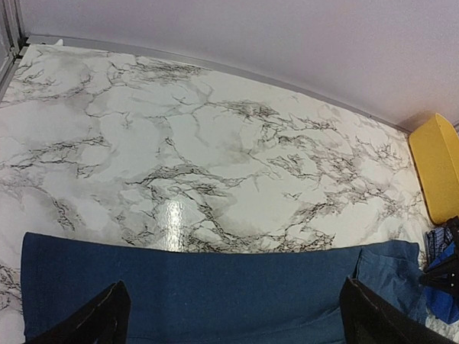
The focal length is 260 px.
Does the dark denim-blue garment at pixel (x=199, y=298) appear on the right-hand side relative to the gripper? No
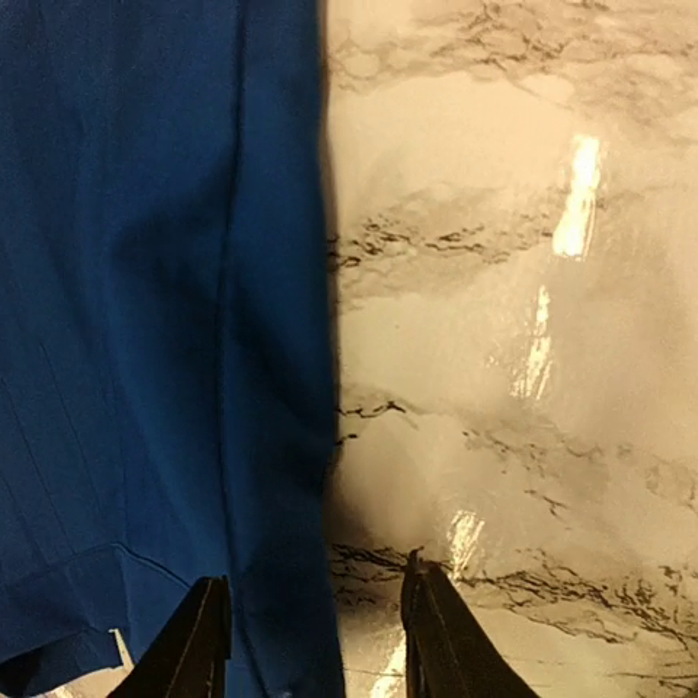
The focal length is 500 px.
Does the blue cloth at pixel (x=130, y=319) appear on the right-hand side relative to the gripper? No
